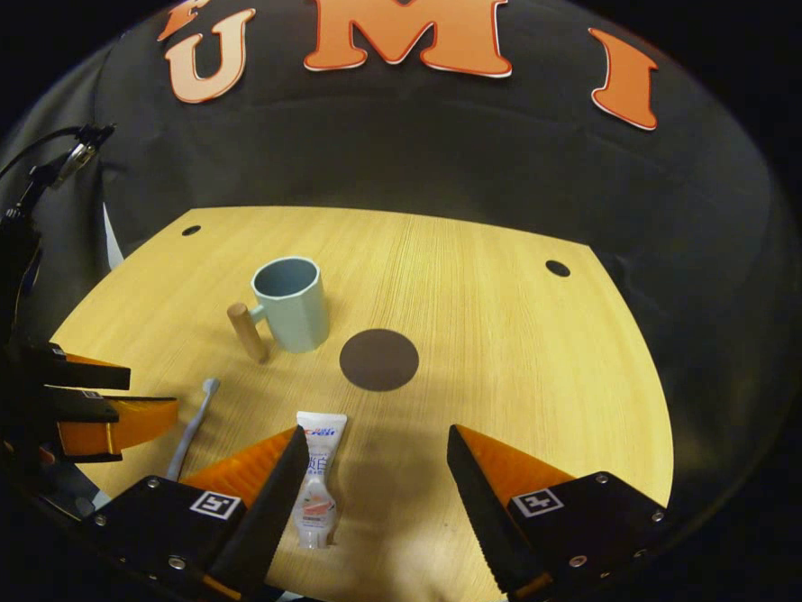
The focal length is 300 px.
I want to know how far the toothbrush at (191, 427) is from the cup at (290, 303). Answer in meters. 0.179 m
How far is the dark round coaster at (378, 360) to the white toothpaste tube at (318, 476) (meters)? 0.151 m
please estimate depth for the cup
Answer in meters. 0.260 m
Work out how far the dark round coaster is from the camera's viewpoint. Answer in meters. 0.313 m
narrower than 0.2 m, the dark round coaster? yes
